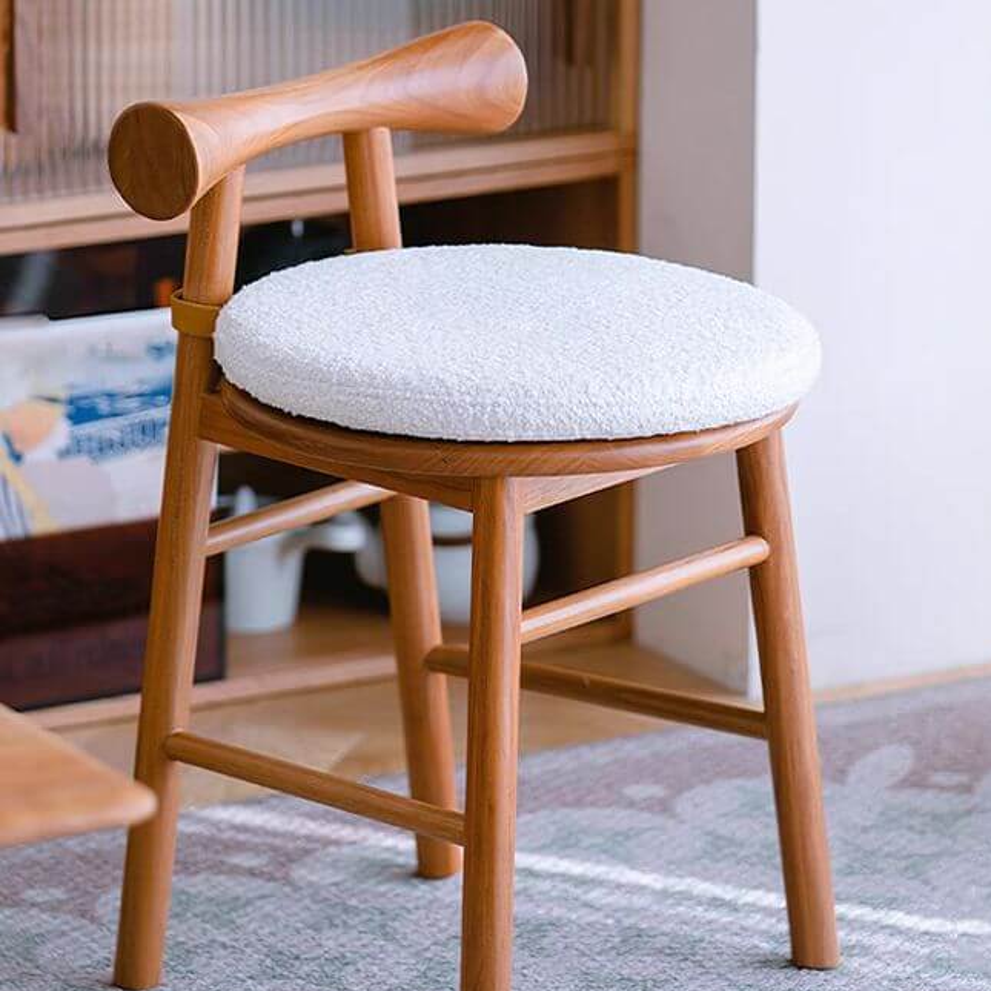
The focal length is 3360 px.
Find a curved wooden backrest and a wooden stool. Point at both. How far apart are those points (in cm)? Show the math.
Curved wooden backrest: pixel (315, 108), depth ≈ 233.2 cm
Wooden stool: pixel (401, 484), depth ≈ 221.2 cm
Offset across the image ≈ 27.2 cm
Depth offset = 233.2 − 221.2 = 12.0 cm
Straight-line distance = √(offset across the image² + depth offset²) = √(27.2² + 12.0²) = 29.7 cm
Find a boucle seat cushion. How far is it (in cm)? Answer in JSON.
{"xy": [515, 346], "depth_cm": 217.2}
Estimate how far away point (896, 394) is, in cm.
305.7
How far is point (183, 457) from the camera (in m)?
2.353
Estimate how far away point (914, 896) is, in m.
2.619
